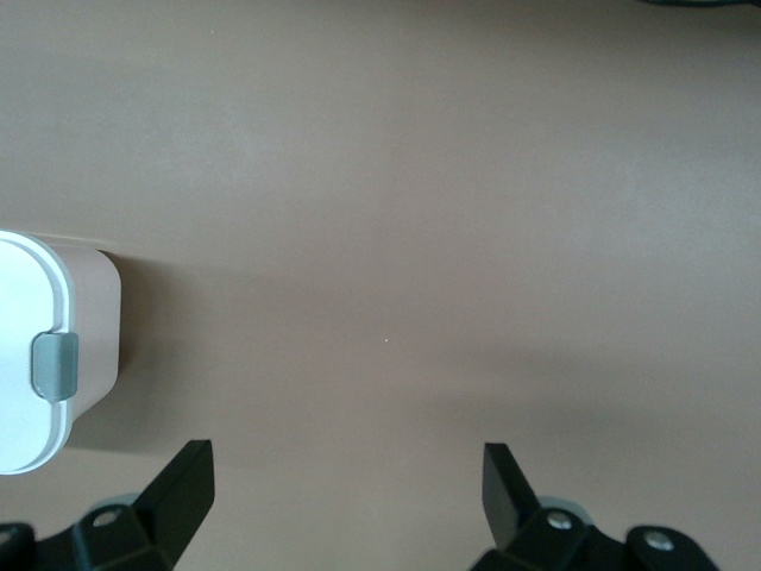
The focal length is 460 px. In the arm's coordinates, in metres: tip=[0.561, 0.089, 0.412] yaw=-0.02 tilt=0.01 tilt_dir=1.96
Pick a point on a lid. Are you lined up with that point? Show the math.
Lid: at (38, 339)
Going straight down, the gripper lands at: (373, 300)
Offset right in the picture ≈ -0.307 m
Offset up in the picture ≈ -0.010 m
Picture right, in the arm's axes = (cos(yaw), sin(yaw)) = (cos(-0.02), sin(-0.02)) = (1.000, -0.020)
Picture up, in the arm's axes = (-sin(yaw), cos(yaw)) = (0.020, 1.000)
Move = offset right × picture right + offset up × picture up = -0.307 × (1.000, -0.020) + (-0.010) × (0.020, 1.000) = (-0.307, -0.004) m
Goal = tip + move = (0.561, 0.089) + (-0.307, -0.004) = (0.254, 0.085) m
Distance to move = √((-0.307)² + (-0.004)²) = 0.307 m
Lined up (within 0.02 m)? 0.307 ≥ 0.02, so no
